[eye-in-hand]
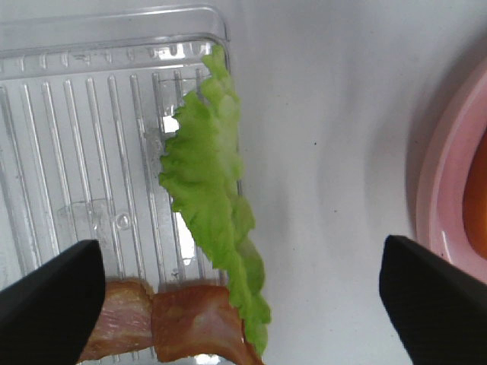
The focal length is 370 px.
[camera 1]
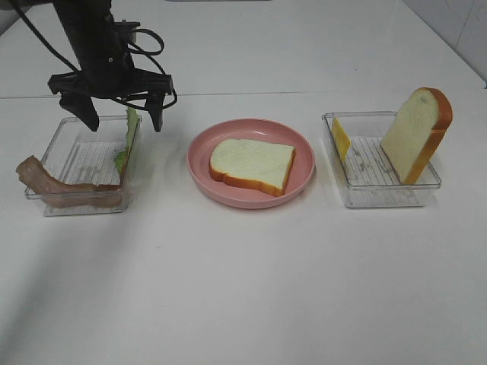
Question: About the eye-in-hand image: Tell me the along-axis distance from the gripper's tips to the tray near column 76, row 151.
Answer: approx. 8.8 cm

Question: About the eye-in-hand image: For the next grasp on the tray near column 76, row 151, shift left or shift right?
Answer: left

